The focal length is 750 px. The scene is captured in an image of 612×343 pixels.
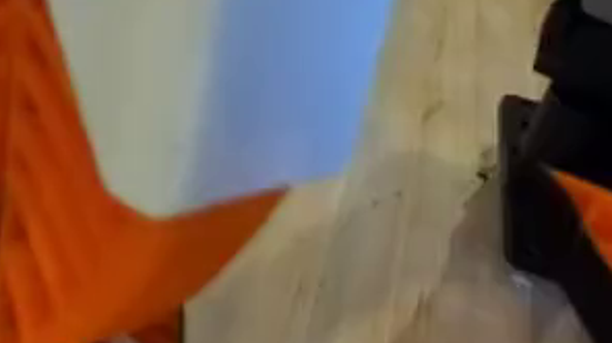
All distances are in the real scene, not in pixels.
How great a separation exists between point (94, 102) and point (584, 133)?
1.373 feet

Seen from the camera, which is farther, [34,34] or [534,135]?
[534,135]

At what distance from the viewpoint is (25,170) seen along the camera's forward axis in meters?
0.119

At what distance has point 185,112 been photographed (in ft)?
0.280

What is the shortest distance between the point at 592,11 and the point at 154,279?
15.18 inches

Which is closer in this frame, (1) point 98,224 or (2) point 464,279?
(1) point 98,224

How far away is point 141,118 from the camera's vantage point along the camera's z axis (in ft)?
0.291

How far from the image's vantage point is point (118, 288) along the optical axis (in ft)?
0.358

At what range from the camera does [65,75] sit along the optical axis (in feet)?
0.353

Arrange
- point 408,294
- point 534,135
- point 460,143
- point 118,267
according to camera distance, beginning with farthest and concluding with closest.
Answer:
point 460,143
point 534,135
point 408,294
point 118,267

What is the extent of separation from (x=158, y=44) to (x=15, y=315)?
0.227 feet

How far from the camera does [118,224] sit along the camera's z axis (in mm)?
103

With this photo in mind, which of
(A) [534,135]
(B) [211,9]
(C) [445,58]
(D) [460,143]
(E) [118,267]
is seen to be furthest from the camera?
(C) [445,58]

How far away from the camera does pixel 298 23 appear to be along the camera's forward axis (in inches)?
3.51

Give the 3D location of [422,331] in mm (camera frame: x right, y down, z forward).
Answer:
(59, 84, 412)

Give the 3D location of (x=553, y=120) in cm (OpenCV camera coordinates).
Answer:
(14.5, -3.1, 48.0)

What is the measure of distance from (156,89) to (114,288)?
0.123 feet

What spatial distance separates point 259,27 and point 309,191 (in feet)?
1.316

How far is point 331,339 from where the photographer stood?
0.389 meters

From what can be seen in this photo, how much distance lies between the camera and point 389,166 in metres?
0.531

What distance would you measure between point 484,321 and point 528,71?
339 millimetres

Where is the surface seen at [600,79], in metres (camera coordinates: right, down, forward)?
(0.159, -0.051, 0.445)
